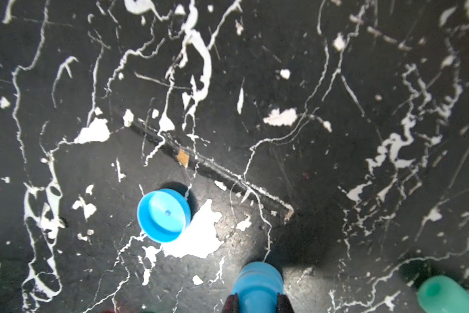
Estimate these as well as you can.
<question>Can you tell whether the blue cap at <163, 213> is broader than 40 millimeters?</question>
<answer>no</answer>
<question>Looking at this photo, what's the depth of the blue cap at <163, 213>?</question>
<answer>4.2 inches</answer>
